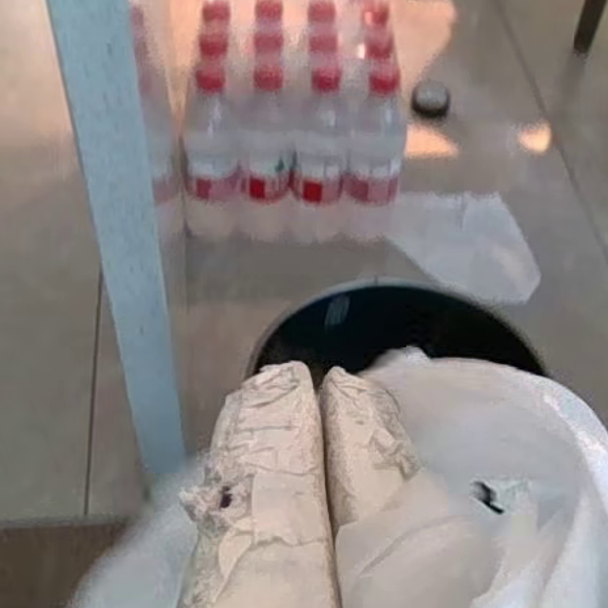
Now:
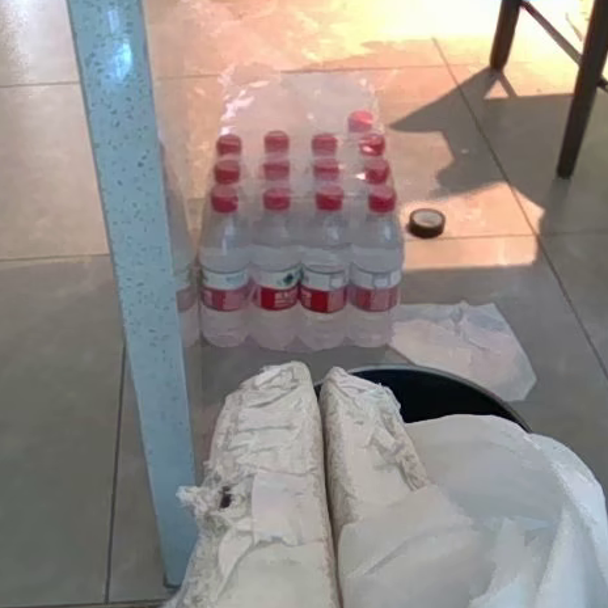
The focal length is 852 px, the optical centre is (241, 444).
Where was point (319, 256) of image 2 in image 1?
[313, 142]
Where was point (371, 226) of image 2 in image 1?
[371, 109]
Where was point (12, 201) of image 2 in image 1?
out of view
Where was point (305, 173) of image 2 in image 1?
[301, 46]
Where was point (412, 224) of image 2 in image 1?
[414, 104]
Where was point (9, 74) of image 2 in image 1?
out of view
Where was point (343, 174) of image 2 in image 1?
[342, 48]
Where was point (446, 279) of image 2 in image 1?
[449, 166]
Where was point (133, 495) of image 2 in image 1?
[112, 402]
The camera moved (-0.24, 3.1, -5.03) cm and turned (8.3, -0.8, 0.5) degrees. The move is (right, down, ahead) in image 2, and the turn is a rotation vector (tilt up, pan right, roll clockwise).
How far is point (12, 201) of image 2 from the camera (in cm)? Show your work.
Match in image 1: out of view, so can't triangulate
Estimated depth ≈ 140.6 cm
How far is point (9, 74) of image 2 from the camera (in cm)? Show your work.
Match in image 1: out of view, so can't triangulate
Estimated depth ≈ 175.4 cm
